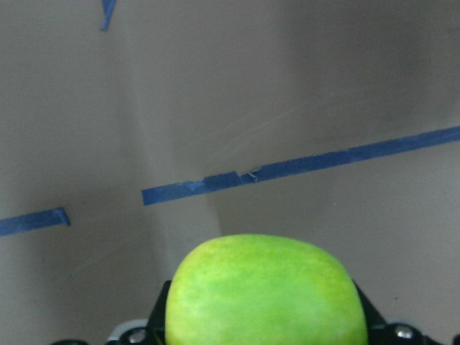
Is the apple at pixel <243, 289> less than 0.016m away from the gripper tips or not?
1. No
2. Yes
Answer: 1
